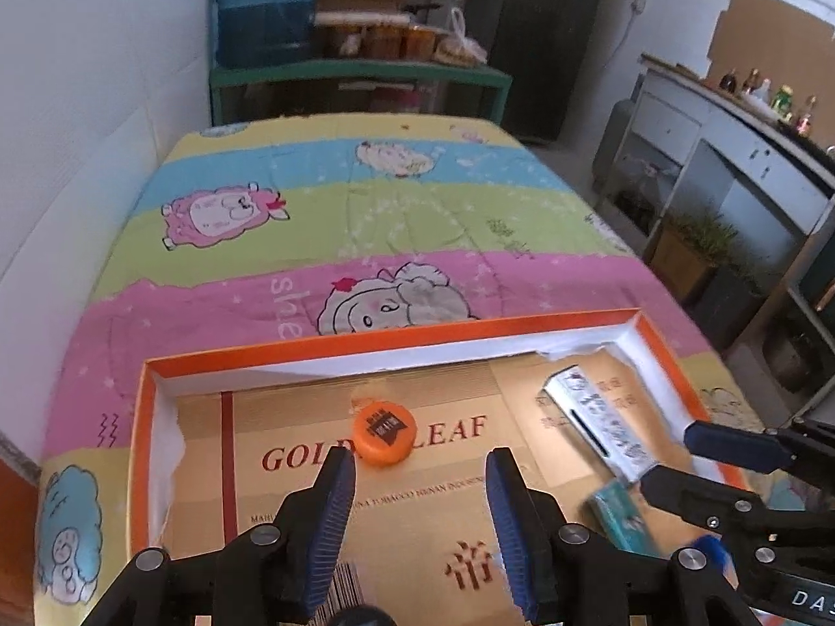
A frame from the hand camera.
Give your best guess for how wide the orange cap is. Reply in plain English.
The orange cap has a width of 0.029 meters.

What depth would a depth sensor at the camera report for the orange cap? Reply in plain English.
From the lens, the orange cap is about 0.184 meters away.

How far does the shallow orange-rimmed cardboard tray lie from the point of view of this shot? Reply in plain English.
By my estimate, the shallow orange-rimmed cardboard tray is 0.183 meters from the camera.

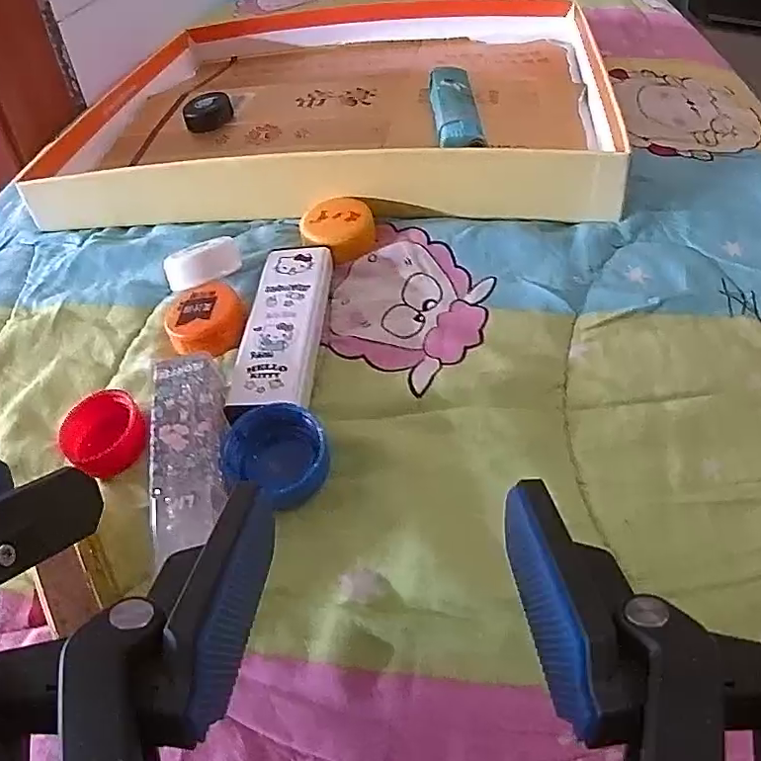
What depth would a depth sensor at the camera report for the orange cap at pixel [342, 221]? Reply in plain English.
From the lens, the orange cap at pixel [342, 221] is about 0.238 meters away.

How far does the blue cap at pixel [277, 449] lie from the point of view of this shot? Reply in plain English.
By my estimate, the blue cap at pixel [277, 449] is 0.177 meters from the camera.

